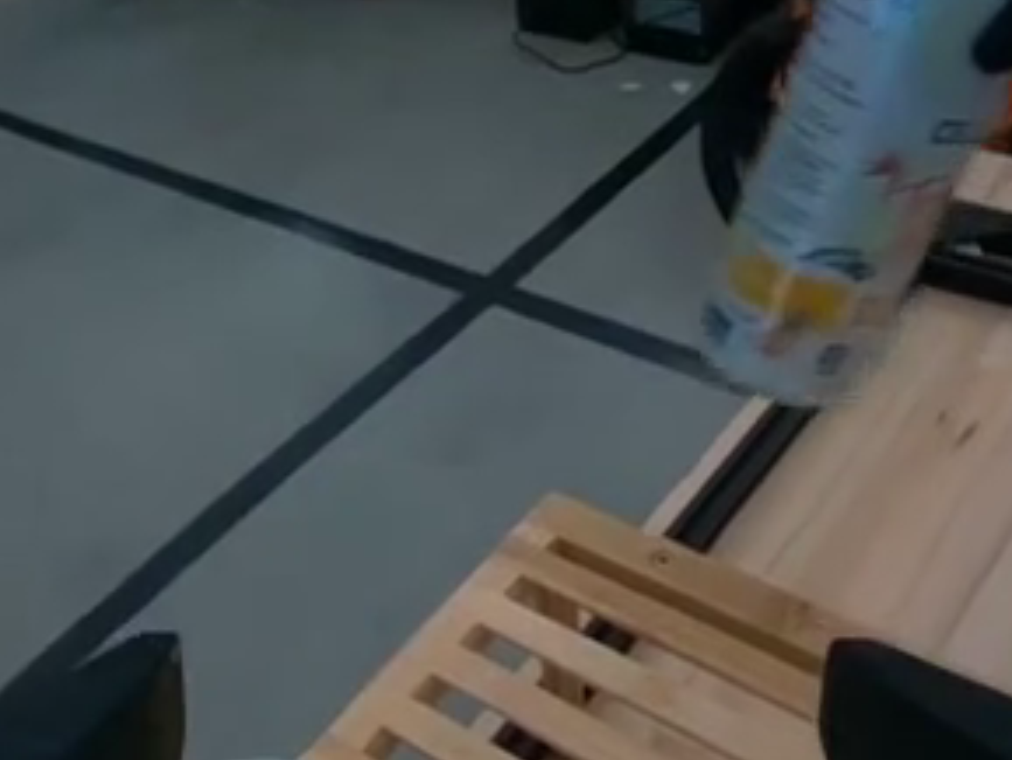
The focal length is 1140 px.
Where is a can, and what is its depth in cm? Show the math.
Pixel: (891, 113)
Edges: (789, 89), (964, 161)
Apparent size = √((964 − 789)² + (161 − 89)²) = 189 px
True size ≈ 5.3 cm
Distance = focal length × true size ÷ apparent size = 1140 × 5.3 ÷ 189 = 32.0 cm
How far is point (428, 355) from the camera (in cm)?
220.5
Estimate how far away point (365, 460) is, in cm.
201.4
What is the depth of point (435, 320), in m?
2.287
